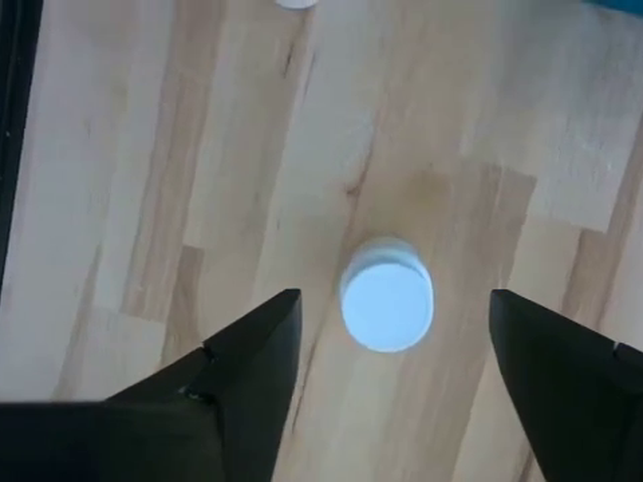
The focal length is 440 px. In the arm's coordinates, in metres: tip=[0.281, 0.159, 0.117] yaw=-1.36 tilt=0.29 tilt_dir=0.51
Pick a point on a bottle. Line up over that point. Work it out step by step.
Bottle: pixel (387, 291)
Spot straight below the gripper: (406, 274)
Gap right in the picture ≈ -0.007 m
Gap up in the picture ≈ -0.007 m
Picture right, in the arm's axes = (cos(yaw), sin(yaw)) = (cos(-1.36), sin(-1.36)) = (0.209, -0.978)
Picture up, in the arm's axes = (-sin(yaw), cos(yaw)) = (0.978, 0.209)
Move = gap right × picture right + gap up × picture up = -0.007 × (0.209, -0.978) + (-0.007) × (0.978, 0.209) = (-0.008, 0.005) m
Target = tip + move = (0.281, 0.159) + (-0.008, 0.005) = (0.273, 0.164) m
Length of the move = √((-0.008)² + 0.005²) = 0.009 m
Lined up already (within 0.02 m)? 0.009 < 0.02, so yes
